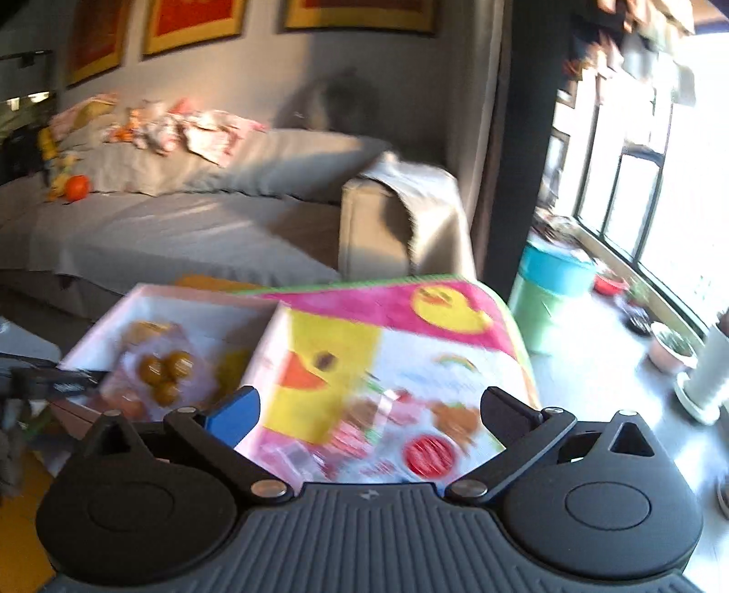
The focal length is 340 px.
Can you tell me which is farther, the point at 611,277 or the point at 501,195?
the point at 611,277

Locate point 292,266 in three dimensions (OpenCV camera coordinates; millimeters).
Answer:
(-184, -108, 809)

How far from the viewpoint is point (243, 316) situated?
1.211 feet

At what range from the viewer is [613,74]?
1760 millimetres

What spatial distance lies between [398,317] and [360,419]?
0.199m

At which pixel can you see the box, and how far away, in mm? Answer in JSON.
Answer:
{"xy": [178, 297], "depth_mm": 362}

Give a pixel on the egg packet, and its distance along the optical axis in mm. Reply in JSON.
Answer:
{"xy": [162, 367], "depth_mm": 268}

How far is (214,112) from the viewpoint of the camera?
1222 mm

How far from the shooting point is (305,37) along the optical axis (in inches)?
46.16

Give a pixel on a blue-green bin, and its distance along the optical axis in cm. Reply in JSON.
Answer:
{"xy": [551, 292], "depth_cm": 123.3}

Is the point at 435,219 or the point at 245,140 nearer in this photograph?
the point at 435,219

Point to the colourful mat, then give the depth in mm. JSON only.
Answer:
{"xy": [410, 365], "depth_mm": 399}

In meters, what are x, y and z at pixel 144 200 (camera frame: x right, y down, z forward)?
(-0.985, -0.486, 1.201)

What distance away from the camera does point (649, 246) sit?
2.007 meters

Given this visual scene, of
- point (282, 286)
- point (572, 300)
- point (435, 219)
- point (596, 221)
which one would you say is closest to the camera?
point (435, 219)

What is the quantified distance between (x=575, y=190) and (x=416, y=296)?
3.731m

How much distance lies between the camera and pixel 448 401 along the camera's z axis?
35.3 centimetres

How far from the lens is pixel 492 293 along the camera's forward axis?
0.622 m

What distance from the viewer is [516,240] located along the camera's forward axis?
3.863ft

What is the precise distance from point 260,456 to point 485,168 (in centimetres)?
99.7

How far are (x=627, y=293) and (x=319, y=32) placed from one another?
2.491 meters
